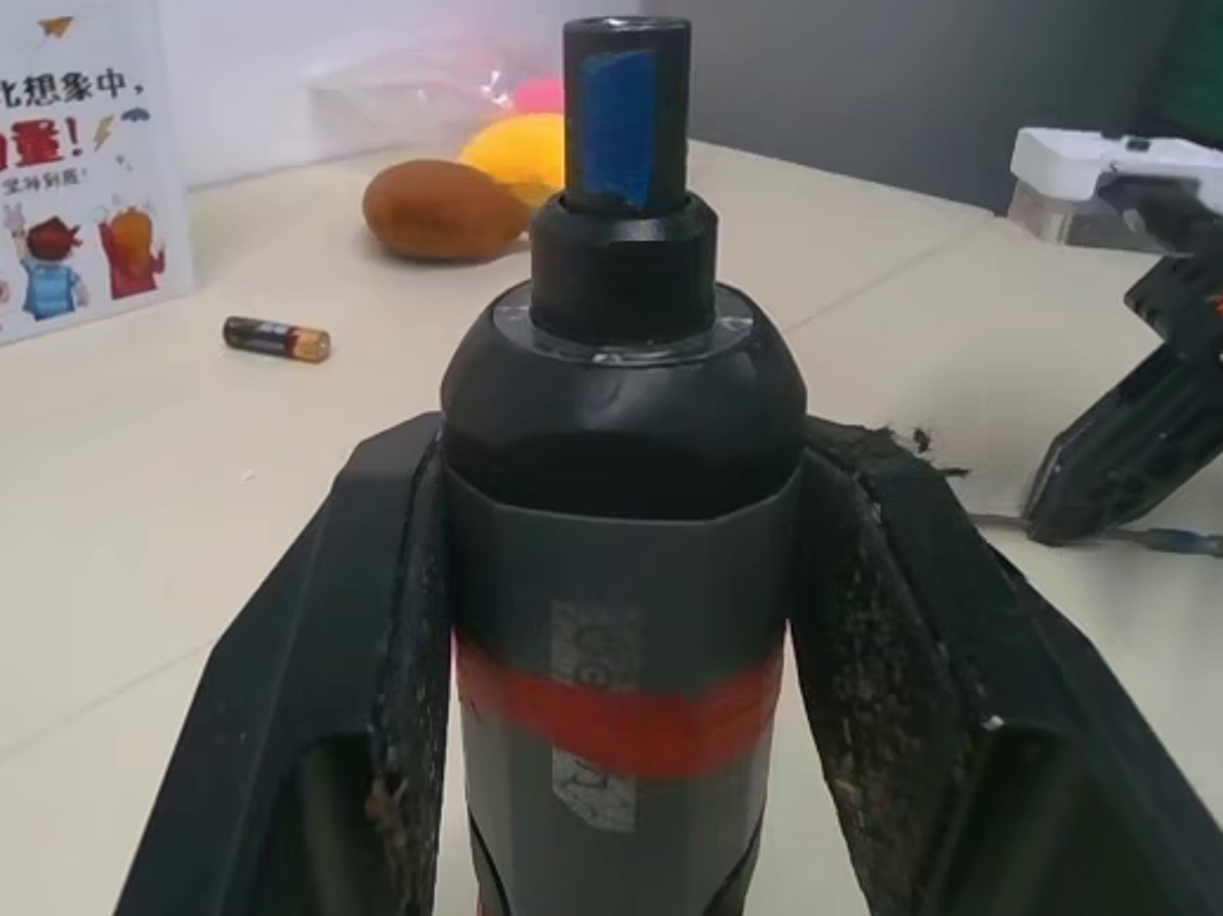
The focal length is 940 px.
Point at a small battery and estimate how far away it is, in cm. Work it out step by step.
Position in the image: (258, 336)
Endpoints: (222, 330), (330, 348)
Size in pixels = √((330 - 222)² + (348 - 330)²) = 109 px
Actual size ≈ 5.0 cm
Depth = focal length × actual size / size in pixels = 940 × 5.0 / 109 = 43.1 cm
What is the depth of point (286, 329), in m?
0.409
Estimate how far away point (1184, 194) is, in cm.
22.1
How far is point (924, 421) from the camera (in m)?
0.364
